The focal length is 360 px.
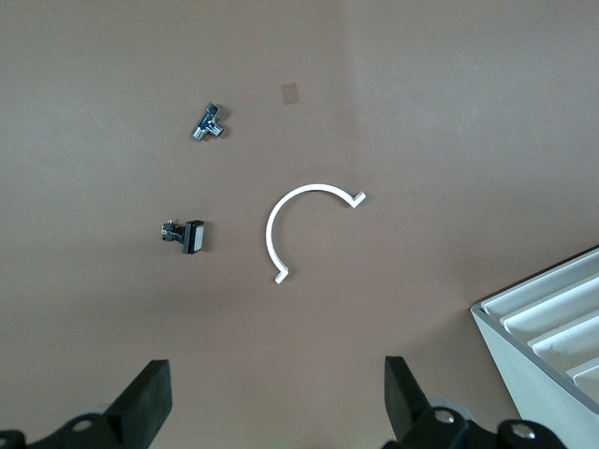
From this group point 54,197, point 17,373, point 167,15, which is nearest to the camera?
point 167,15

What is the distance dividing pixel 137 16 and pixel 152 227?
31.9 centimetres

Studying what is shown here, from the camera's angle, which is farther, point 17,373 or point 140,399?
point 17,373

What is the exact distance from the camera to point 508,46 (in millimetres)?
547

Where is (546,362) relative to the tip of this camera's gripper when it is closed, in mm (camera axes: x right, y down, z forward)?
(315, 105, 285)

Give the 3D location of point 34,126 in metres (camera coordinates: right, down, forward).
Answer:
(-0.417, -0.159, 0.559)

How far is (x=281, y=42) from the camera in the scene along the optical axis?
1.780 ft

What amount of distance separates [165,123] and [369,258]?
1.281ft

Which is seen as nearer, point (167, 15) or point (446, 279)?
point (167, 15)

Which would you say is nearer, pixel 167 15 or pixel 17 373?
pixel 167 15

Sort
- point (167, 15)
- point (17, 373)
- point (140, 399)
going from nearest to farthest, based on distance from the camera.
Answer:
point (140, 399)
point (167, 15)
point (17, 373)

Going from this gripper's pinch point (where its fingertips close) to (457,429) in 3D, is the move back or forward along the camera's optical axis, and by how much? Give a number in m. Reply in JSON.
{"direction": "back", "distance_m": 0.066}

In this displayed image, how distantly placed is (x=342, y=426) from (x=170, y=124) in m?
0.598

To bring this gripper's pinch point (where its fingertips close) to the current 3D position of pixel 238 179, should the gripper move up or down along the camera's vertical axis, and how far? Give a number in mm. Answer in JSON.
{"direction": "up", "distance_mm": 141}

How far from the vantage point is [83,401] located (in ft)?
2.101

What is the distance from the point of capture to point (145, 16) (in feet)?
1.750

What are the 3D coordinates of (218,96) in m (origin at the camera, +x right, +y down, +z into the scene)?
(-0.129, -0.202, 0.555)

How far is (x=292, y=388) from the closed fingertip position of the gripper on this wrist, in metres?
0.527

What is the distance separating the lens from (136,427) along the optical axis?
12.0 cm

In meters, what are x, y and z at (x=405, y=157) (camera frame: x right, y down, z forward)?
(0.164, -0.113, 0.575)

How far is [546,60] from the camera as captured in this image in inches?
21.72

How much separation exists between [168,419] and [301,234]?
0.417 metres

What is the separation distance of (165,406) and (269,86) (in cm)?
50.0

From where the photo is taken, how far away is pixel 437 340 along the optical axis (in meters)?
0.630

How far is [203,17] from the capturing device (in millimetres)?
535

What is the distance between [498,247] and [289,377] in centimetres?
42.1

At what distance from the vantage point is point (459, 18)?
0.540 metres
